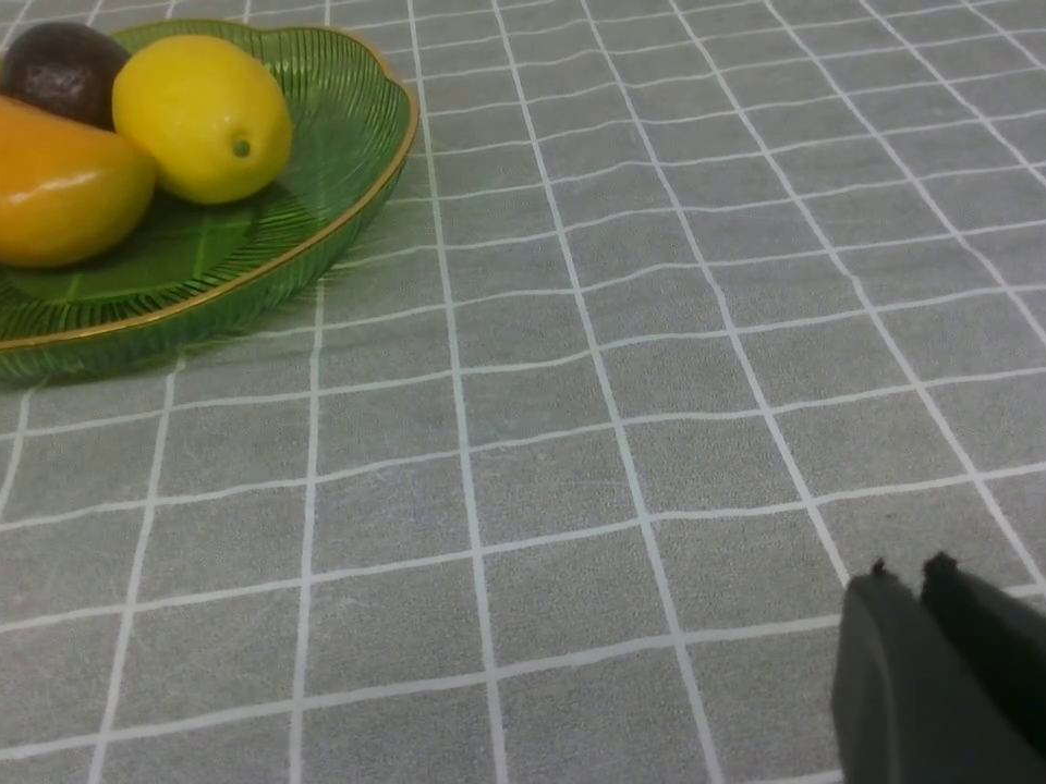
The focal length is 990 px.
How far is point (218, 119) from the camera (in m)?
0.37
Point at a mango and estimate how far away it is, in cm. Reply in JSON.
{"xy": [11, 183], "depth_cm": 34.8}
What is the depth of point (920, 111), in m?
0.43
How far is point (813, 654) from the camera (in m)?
0.24
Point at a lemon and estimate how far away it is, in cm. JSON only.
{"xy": [201, 112], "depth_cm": 37.1}
